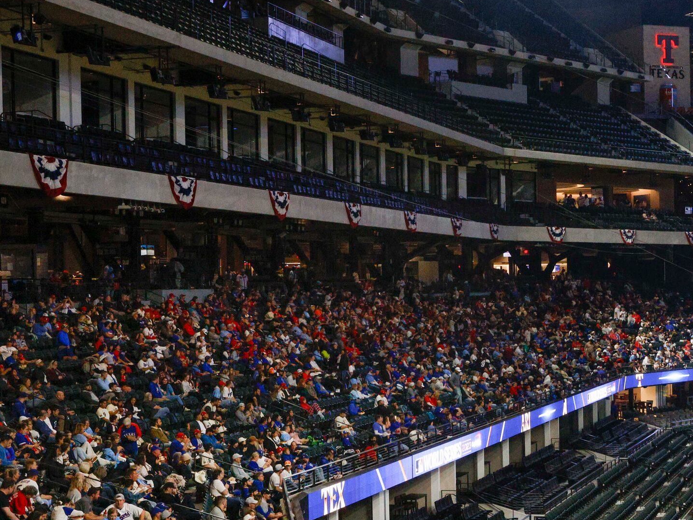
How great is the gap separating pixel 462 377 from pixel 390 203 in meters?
6.68

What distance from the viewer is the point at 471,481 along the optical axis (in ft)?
86.5

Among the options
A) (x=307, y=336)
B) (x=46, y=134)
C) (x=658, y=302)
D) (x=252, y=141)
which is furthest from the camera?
(x=658, y=302)

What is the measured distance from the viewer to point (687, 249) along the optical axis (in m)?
47.5

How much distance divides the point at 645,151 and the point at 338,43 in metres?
15.4

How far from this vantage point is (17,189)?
800 inches

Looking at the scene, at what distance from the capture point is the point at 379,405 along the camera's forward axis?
22.0 meters

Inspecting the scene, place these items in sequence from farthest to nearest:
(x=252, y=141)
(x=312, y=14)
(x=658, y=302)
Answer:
(x=658, y=302) → (x=312, y=14) → (x=252, y=141)

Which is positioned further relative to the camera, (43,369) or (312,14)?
(312,14)

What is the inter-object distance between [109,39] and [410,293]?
46.2ft

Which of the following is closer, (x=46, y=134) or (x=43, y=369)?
(x=43, y=369)

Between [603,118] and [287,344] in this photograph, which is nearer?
[287,344]

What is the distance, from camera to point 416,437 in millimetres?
20950

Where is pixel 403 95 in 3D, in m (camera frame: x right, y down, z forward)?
(1.82, -5.21, 35.20)

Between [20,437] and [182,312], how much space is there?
27.4 ft

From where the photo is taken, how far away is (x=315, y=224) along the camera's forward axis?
105 feet

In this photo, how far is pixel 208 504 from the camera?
43.4ft

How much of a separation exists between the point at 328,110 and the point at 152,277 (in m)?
10.1

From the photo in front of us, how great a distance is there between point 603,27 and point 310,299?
3092 centimetres

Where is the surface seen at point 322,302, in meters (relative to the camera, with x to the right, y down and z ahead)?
(-0.59, 1.05, 27.38)

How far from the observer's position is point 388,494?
22.1 meters

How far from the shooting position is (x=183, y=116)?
27015mm

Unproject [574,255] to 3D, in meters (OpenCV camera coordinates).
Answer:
(9.71, -0.19, 46.54)
